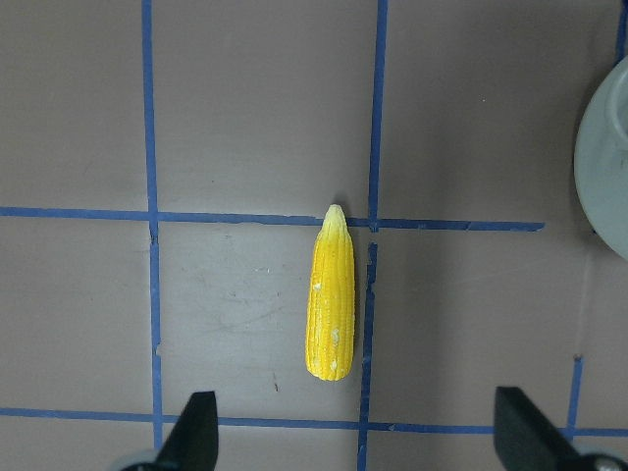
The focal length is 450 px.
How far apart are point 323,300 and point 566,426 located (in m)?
0.33

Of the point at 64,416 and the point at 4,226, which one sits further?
the point at 64,416

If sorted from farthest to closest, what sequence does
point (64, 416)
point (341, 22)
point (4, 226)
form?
point (64, 416)
point (4, 226)
point (341, 22)

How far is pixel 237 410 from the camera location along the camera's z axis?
0.53 meters

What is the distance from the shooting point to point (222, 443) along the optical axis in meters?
0.53

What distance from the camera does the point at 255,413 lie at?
0.53 meters

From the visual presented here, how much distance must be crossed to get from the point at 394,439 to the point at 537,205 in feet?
1.01

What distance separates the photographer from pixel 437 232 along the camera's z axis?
1.604 feet

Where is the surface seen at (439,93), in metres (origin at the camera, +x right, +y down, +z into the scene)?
(0.125, -0.147, 0.465)

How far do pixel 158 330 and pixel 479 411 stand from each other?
377 millimetres

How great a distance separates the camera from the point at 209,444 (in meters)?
0.14

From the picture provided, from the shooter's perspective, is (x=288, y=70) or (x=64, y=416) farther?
(x=64, y=416)

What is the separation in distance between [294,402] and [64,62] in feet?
1.45

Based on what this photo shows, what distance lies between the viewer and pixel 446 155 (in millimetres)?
475

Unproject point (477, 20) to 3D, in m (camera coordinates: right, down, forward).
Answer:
(0.160, -0.217, 0.453)

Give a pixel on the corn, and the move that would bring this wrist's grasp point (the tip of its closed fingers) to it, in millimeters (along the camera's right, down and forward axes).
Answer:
(331,298), offset (2, 4, 292)

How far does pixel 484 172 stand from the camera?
47.8cm

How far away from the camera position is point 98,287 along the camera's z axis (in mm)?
503
